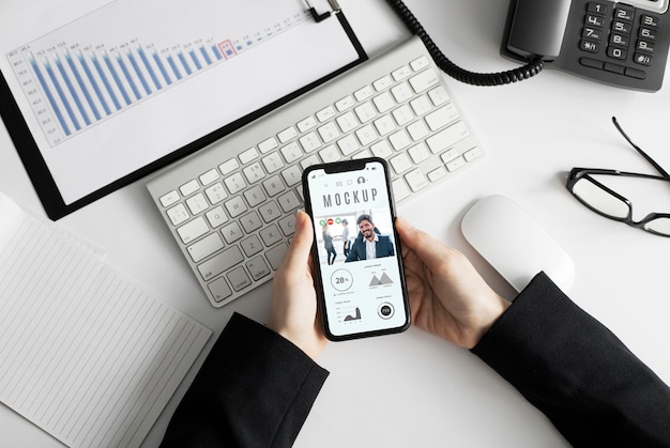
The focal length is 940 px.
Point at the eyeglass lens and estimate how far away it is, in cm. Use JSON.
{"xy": [600, 199], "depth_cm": 83.5}
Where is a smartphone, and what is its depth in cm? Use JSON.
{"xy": [355, 249], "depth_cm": 78.4}
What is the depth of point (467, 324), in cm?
78.7
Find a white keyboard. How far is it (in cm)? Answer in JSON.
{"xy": [294, 137], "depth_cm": 81.4}
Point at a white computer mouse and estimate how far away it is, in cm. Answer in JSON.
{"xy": [515, 243], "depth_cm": 79.8}
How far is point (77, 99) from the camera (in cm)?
81.9
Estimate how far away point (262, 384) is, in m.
0.77
